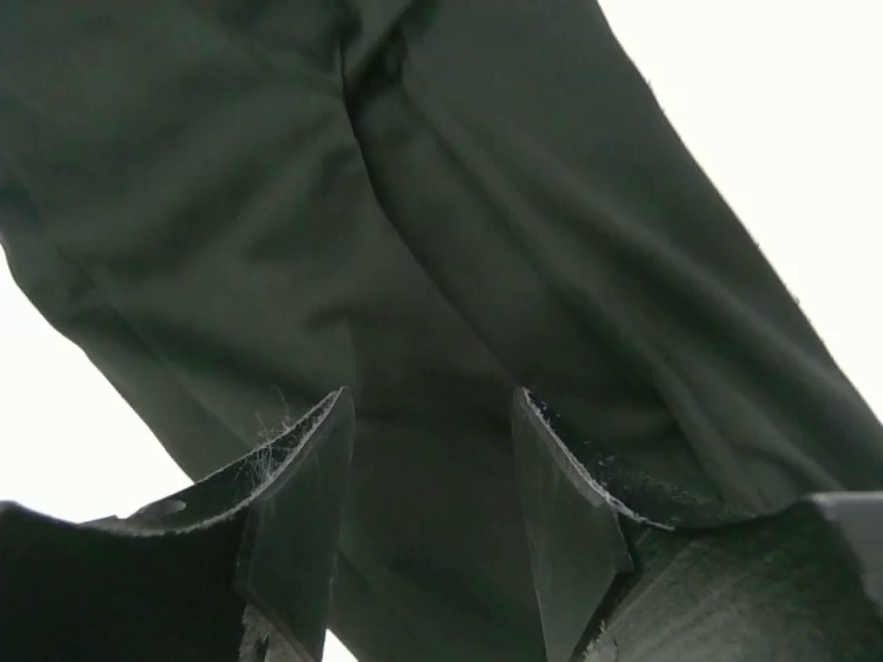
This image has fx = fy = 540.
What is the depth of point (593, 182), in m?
0.207
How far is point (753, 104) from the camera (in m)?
0.221
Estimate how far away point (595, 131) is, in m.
0.208
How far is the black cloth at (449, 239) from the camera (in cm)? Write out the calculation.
Actual size ≈ 22.2 cm
Endpoints: (158, 436), (654, 102)
Size in pixels = √((654 - 158)² + (436 - 102)²) = 598 px
Distance = focal length × actual size / size in pixels = 540 × 22.2 / 598 = 20.0 cm
